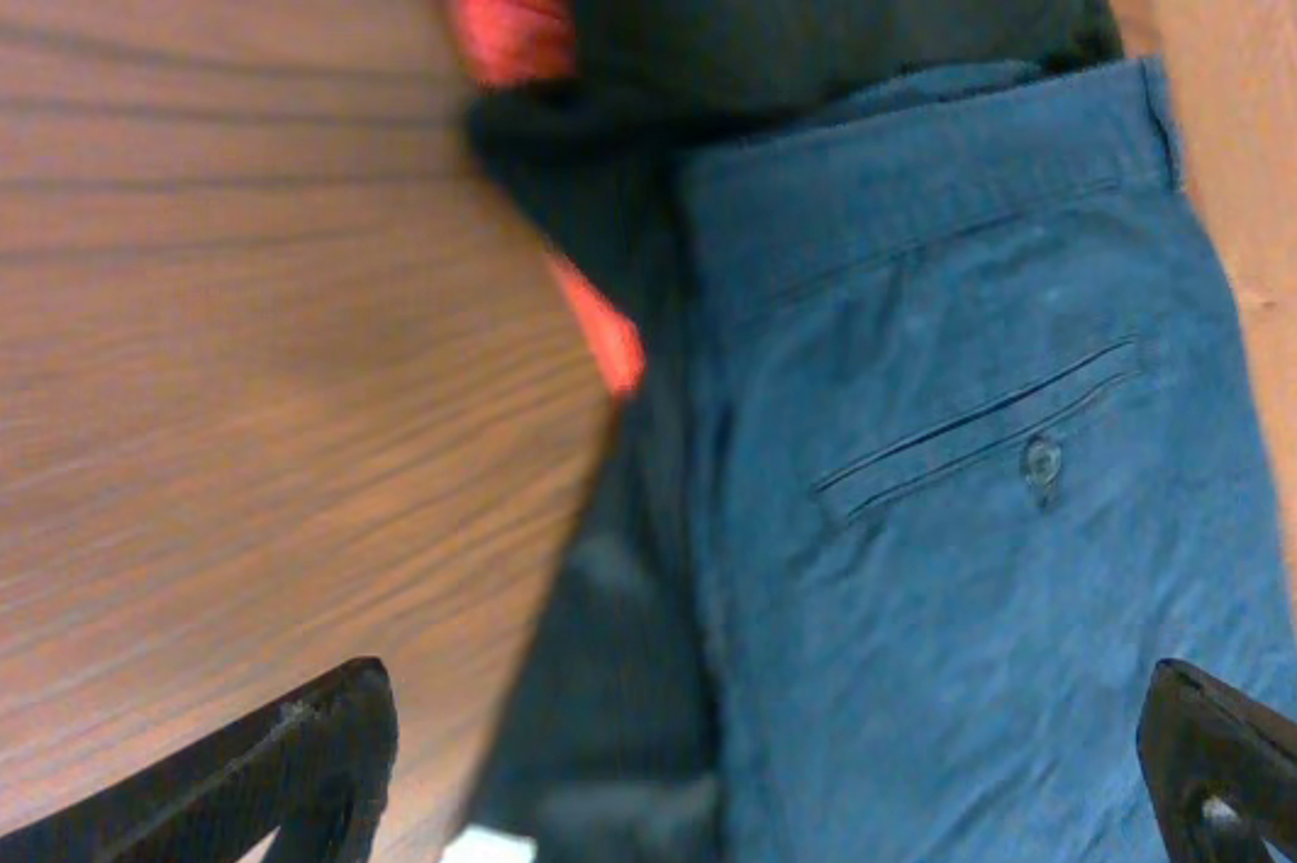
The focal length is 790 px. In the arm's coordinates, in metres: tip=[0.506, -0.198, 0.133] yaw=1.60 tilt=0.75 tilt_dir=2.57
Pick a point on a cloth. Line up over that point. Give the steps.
Cloth: pixel (983, 535)
Going straight down, the gripper lands at: (526, 635)
Gap right in the image ≈ 0.131 m
Gap up in the image ≈ 0.029 m
Image right, in the arm's axes = (cos(yaw), sin(yaw)) = (cos(1.60), sin(1.60)) = (-0.029, 1.000)
Image up, in the arm's axes = (-sin(yaw), cos(yaw)) = (-1.000, -0.029)
Move = gap right * image right + gap up * image up = 0.131 * (-0.029, 1.000) + 0.029 * (-1.000, -0.029) = (-0.033, 0.130) m
New position = tip + move = (0.506, -0.198) + (-0.033, 0.130) = (0.473, -0.068) m
Length of the move = sqrt((-0.033)^2 + 0.130^2) = 0.134 m
Lined up before moving (within 0.02 m)? 0.134 >= 0.02, so no
